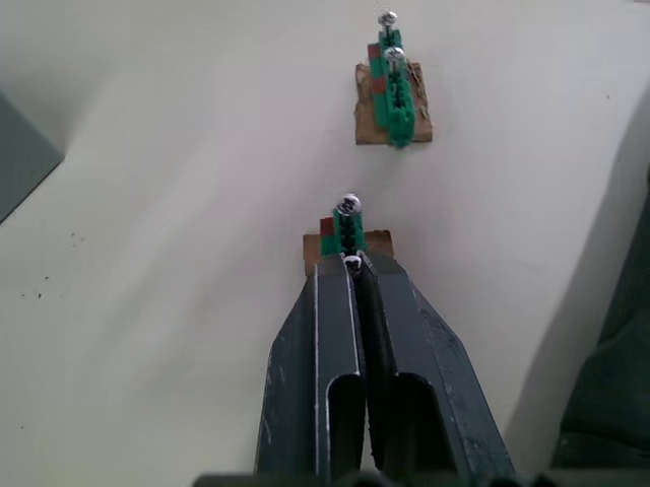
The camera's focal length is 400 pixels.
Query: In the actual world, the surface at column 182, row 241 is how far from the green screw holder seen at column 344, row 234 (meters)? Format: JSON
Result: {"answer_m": 0.054}
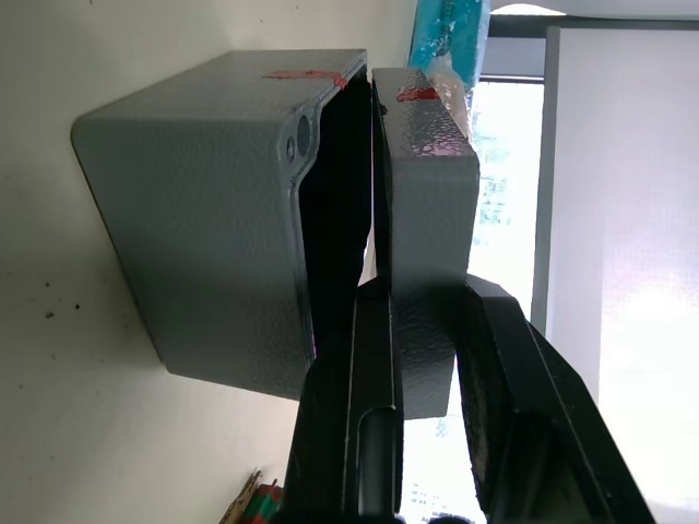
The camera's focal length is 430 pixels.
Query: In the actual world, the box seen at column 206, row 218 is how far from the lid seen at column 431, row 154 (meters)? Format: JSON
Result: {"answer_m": 0.043}
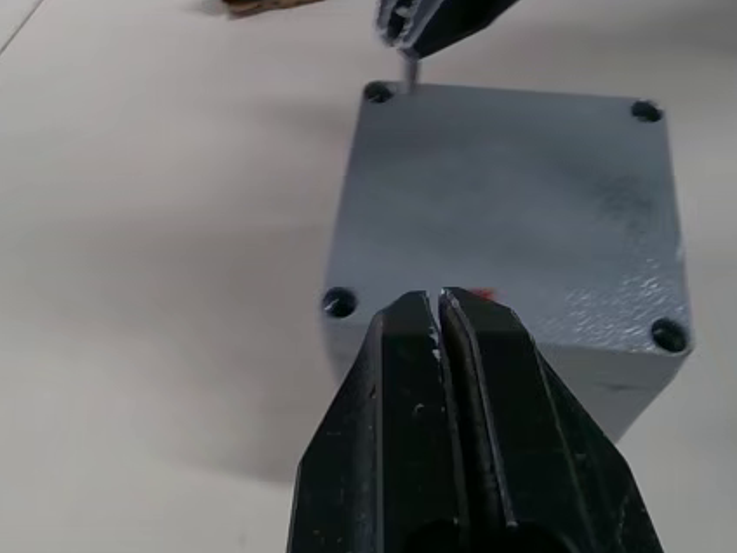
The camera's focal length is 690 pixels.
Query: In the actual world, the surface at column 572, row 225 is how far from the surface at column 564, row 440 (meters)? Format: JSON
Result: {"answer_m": 0.087}
